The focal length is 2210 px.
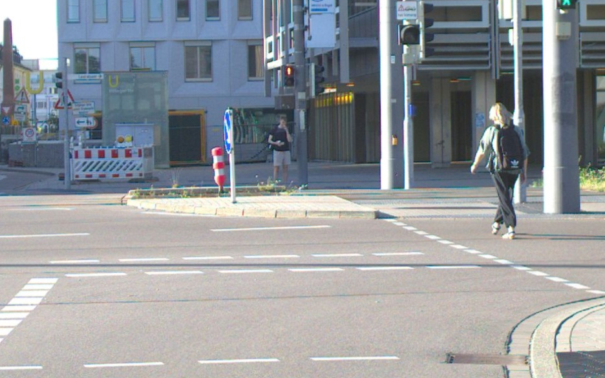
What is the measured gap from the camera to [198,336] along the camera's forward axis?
14988mm

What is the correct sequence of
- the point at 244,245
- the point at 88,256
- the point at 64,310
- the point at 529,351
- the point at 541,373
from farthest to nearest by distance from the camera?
1. the point at 244,245
2. the point at 88,256
3. the point at 64,310
4. the point at 529,351
5. the point at 541,373

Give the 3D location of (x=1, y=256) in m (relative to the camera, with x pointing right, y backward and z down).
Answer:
(-3.14, -23.12, 0.70)

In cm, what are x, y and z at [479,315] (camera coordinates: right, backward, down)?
(133, -1662, 94)

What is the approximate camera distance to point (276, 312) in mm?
16855

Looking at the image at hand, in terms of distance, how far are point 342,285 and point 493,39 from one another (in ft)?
157

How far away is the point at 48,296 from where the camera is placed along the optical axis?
18.5 metres

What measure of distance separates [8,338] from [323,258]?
803 cm

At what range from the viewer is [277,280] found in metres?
19.8

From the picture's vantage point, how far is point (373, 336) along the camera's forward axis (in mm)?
14935

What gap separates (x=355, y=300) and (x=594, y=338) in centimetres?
365

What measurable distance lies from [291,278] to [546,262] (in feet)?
10.3

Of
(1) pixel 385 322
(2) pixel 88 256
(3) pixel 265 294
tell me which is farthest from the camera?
(2) pixel 88 256

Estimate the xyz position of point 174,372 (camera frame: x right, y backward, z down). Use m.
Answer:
(-0.75, -12.94, 1.06)

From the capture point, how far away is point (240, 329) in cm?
1540

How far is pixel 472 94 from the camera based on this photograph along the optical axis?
74685 mm

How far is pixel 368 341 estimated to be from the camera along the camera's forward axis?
1460 cm

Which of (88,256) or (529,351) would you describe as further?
(88,256)

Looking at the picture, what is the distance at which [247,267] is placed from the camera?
2127cm

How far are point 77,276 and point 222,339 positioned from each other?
579cm

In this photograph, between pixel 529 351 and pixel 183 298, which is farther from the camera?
pixel 183 298

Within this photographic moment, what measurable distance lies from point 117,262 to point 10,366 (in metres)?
9.04
